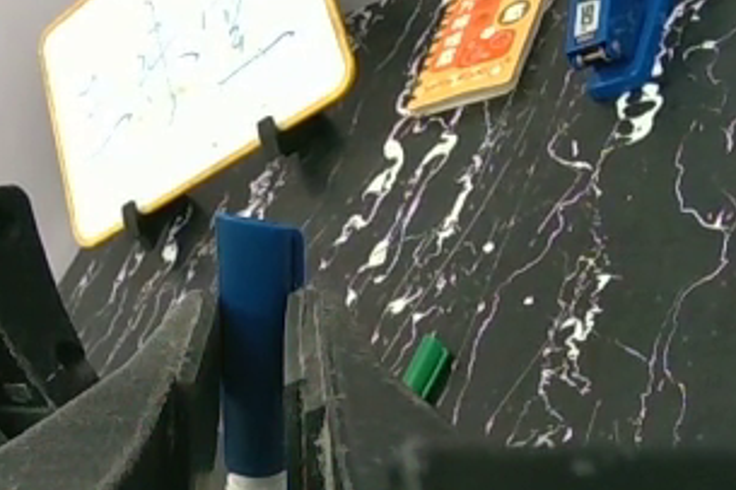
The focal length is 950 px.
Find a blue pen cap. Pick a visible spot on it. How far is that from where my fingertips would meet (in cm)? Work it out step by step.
Where the fingertips would meet: at (256, 309), depth ≈ 14.9 cm
Blue pen cap: at (261, 254), depth ≈ 14.4 cm
Forward = object depth - fingertip depth = 14.4 - 14.9 = -0.5 cm
Right of the fingertips ≈ 0.1 cm
Down from the fingertips ≈ -0.9 cm
Total distance = sqrt(forward^2 + right^2 + down^2) = sqrt((-0.5)^2 + 0.1^2 + (-0.9)^2) = 1.0 cm
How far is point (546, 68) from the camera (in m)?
0.53
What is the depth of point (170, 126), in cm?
72.9
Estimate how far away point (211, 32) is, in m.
0.71
